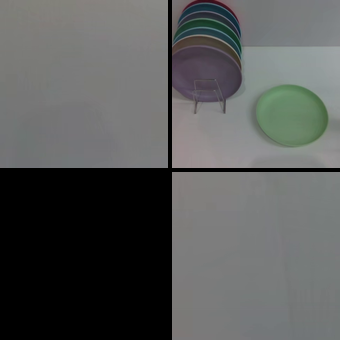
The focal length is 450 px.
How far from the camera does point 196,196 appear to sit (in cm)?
35.0

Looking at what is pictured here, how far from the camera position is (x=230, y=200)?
0.353 m

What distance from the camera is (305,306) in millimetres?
344

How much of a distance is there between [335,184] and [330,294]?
90 mm

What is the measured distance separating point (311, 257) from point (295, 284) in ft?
0.085

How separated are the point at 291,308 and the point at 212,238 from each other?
0.081 m

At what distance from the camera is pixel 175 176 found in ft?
1.154

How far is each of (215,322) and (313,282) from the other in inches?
3.23

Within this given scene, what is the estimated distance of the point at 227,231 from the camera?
1.142 ft

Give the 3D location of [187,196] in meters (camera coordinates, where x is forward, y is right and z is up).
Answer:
(0.349, -0.052, 0.045)

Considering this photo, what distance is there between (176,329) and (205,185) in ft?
0.366

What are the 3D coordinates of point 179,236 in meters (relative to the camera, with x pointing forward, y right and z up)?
(0.342, -0.057, 0.014)

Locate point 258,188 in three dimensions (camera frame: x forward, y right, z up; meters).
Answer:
(0.359, 0.002, 0.053)

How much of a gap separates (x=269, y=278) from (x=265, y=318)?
0.101 ft

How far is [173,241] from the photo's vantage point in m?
0.341

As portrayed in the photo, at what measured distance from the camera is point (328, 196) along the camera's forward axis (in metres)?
0.364

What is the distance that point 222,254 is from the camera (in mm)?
344

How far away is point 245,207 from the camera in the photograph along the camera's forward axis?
0.354m
